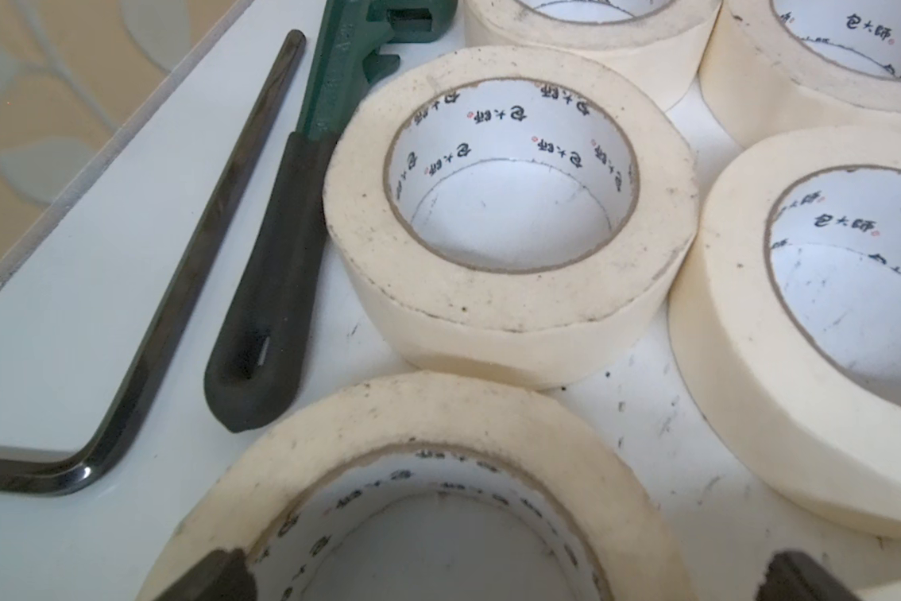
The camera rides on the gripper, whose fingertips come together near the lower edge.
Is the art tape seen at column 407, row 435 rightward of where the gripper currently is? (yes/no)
No.

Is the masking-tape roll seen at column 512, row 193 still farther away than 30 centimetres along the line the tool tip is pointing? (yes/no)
No.

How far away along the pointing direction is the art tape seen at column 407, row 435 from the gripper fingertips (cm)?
Approximately 3.3 centimetres.

